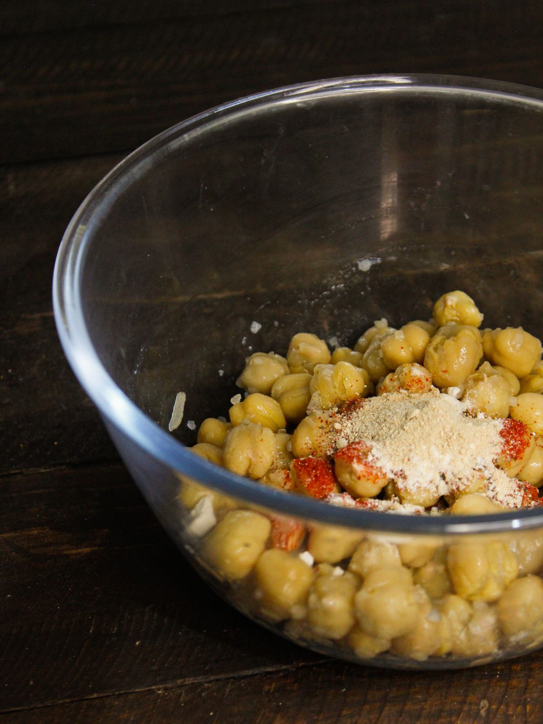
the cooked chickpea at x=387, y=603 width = 1 centimeter
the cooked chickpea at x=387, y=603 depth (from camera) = 23 centimeters
